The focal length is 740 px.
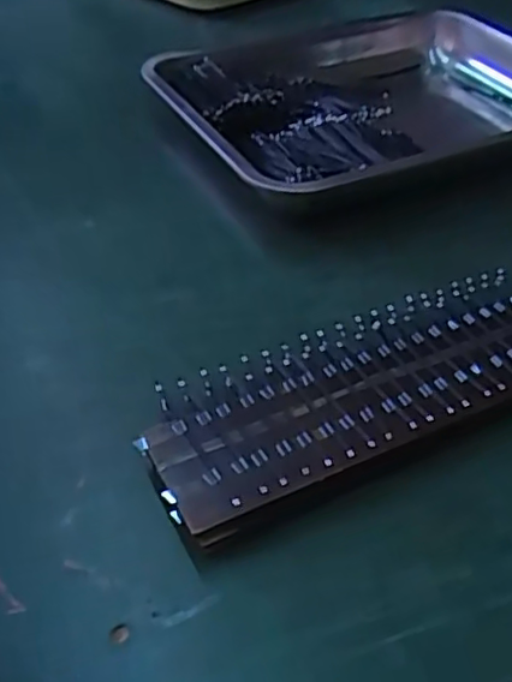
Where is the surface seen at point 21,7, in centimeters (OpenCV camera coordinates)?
(-27.3, -38.8, 87.8)

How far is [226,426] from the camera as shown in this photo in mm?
364

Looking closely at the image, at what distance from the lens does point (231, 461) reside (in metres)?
0.35

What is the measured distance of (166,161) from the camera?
0.61 meters

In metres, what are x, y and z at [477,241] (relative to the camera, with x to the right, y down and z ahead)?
(0.150, -0.067, 0.494)

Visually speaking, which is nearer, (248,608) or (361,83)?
(248,608)

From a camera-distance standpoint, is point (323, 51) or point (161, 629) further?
point (323, 51)

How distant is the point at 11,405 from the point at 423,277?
248 millimetres

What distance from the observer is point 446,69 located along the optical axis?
28.91 inches

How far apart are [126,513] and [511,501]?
18.3 cm

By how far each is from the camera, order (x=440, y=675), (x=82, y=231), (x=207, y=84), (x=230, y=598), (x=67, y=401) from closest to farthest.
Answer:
(x=440, y=675)
(x=230, y=598)
(x=67, y=401)
(x=82, y=231)
(x=207, y=84)

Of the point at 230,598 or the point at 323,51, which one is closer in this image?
the point at 230,598

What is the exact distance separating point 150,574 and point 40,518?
0.203 ft

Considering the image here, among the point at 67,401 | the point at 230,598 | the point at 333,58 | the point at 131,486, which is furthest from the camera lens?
the point at 333,58

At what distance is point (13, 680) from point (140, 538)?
73mm

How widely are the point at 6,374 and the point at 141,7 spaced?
0.61 m

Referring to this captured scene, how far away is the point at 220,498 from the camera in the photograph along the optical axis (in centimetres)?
33.1

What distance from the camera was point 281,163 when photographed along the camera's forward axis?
1.802 ft

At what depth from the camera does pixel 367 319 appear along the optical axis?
16.79 inches

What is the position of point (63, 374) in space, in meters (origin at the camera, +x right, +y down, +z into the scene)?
(-0.107, 0.018, 0.420)

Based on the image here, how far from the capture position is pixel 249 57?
27.11 inches

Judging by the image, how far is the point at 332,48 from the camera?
2.380ft

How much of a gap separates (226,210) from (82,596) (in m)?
0.31
